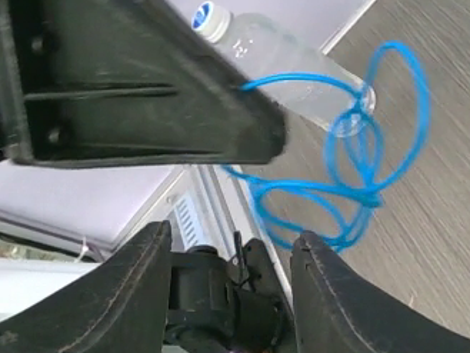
> How far in front of the tool tip does the bottle sit along the gripper's pointing direction, ignoring sideways offset?
32.3 cm.
> Left or right of the gripper: the bottle?
Right.
